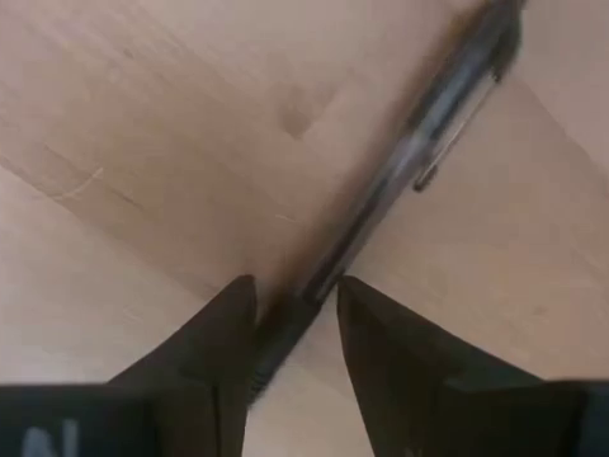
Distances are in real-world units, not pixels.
The point at 470,88 lies at a distance from the point at 343,160 of about 3.8 cm.
The direct distance between the point at 174,230 and the point at 237,232 works out to 1.7 cm.
From the viewpoint of this photo, the point at 160,94 is 9.6 cm away.
Seen from the camera, the point at 470,88 lies at a depth of 11.3 cm.
The point at 227,265 lies at roughly 11.3 cm from the camera.
The point at 227,265 and the point at 4,288 are 5.9 cm apart.
